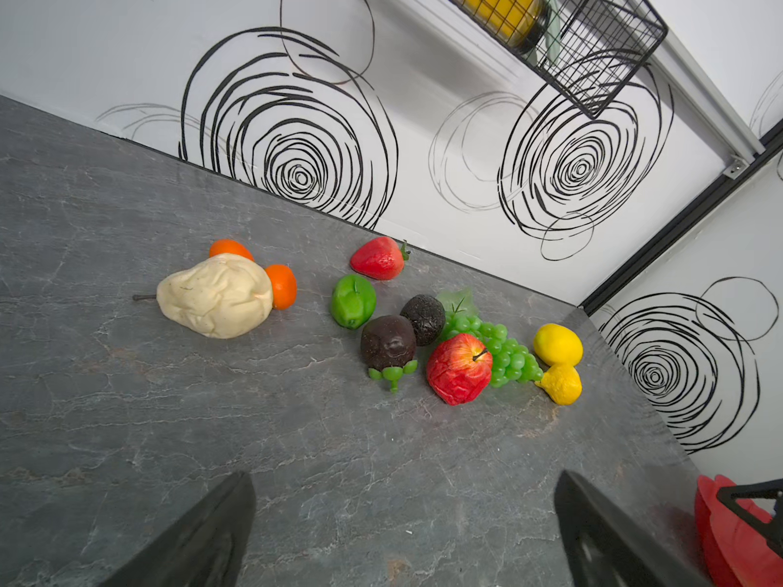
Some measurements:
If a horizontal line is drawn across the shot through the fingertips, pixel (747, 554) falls below it.
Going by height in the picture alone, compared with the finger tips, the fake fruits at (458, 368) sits higher.
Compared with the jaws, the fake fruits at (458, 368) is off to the right.
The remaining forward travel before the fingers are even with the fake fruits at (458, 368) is 8.6 inches.
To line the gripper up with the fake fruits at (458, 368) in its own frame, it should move 2.3 inches right and 5.1 inches down.
